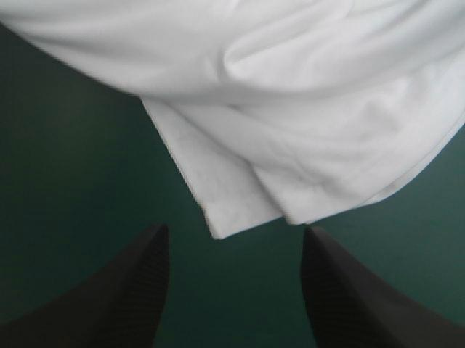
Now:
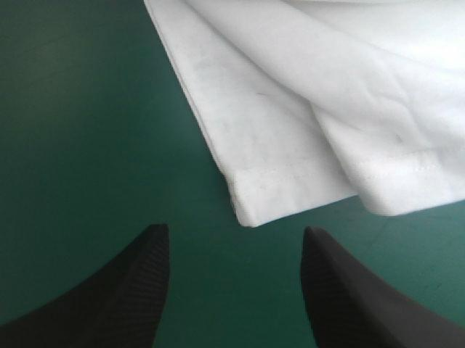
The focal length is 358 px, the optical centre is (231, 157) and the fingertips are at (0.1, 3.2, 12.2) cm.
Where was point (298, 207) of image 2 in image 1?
[250, 224]
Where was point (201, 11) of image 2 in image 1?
[177, 109]
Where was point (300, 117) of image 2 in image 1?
[245, 167]
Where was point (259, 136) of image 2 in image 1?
[221, 179]
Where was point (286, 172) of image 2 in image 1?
[241, 201]
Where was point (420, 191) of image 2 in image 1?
[314, 209]
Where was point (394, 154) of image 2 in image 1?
[298, 187]
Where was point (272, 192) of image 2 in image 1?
[232, 215]
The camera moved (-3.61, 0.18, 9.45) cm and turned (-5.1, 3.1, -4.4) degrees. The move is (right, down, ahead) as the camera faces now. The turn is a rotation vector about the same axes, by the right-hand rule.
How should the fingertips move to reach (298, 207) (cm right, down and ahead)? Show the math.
In image 1: (250, 224)
Lens distortion: small
Corrected for the turn = (250, 224) rotated by (5.1, -3.1, 4.4) degrees = (227, 192)
Parallax in x = 227 - 298 = -71 px
Pixels from centre = 227 - 231 = -4 px
Depth = (focal length · move right - pixels from centre · move ahead) / parallax = (358 · (-3.61) - (-4) · 9.45) / (-71) = (-1292.38 - (-37.8)) / (-71) = -1254.58 / (-71) = 17.7 cm
Right of the camera = (x - centre x) · depth / focal length = (298 - 231) · 17.7 / 358 = 3.3 cm
Down from the camera = (y - centre y) · depth / focal length = (207 - 157) · 17.7 / 358 = 2.5 cm
Offset = (right, down, depth) - fingertips = (3.3, 2.5, 17.7) - (0.1, 3.2, 12.2) = (3.2, -0.7, 5.5) cm
Is that point where the fingertips would close? no
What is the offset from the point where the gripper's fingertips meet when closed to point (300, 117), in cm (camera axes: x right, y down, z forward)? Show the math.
In image 1: (245, 167)
Lens distortion: small
Corrected for the turn = (245, 167) rotated by (5.1, -3.1, 4.4) degrees = (226, 135)
Parallax in x = 226 - 300 = -74 px
Pixels from centre = 226 - 231 = -5 px
Depth = (focal length · move right - pixels from centre · move ahead) / parallax = (358 · (-3.61) - (-5) · 9.45) / (-74) = (-1292.38 - (-47.25)) / (-74) = -1245.13 / (-74) = 16.8 cm
Right of the camera = (x - centre x) · depth / focal length = (300 - 231) · 16.8 / 358 = 3.2 cm
Down from the camera = (y - centre y) · depth / focal length = (117 - 157) · 16.8 / 358 = -1.9 cm
Offset = (right, down, depth) - fingertips = (3.2, -1.9, 16.8) - (0.1, 3.2, 12.2) = (3.1, -5.1, 4.6) cm
Is that point where the fingertips would close? no
